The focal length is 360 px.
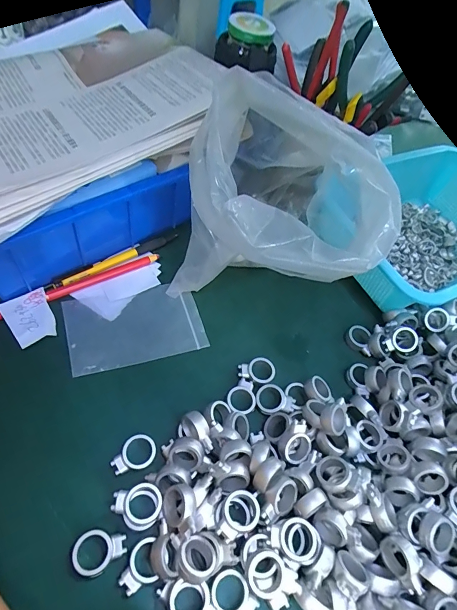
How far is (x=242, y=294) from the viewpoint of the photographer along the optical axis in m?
0.39

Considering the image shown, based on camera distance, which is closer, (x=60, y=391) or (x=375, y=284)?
(x=60, y=391)

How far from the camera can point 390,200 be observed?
0.894 ft

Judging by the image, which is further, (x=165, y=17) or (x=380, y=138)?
(x=380, y=138)

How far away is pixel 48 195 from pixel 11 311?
0.384 ft

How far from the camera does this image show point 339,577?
242 mm

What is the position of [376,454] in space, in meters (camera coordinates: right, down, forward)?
(0.126, 0.127, 0.307)

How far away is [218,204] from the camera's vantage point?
25.1cm

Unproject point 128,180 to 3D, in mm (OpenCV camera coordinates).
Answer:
(-91, -113, 329)

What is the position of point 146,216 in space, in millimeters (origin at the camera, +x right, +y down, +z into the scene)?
(-85, -92, 374)

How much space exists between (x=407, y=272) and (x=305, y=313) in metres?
0.15

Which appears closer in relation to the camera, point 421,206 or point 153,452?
point 153,452

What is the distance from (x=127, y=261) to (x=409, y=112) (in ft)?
1.93

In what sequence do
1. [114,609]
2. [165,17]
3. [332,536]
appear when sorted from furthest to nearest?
[165,17] → [332,536] → [114,609]

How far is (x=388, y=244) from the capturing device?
28.1cm

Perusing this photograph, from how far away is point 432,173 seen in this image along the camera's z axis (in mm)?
493

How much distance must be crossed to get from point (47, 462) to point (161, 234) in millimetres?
250

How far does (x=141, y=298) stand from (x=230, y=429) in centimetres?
15.9

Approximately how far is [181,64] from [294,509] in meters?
0.39

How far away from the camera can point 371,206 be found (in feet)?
0.96

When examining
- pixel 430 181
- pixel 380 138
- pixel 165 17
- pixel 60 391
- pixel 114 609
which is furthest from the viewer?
pixel 380 138

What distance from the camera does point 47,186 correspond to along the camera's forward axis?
0.919ft

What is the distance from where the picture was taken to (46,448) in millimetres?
285
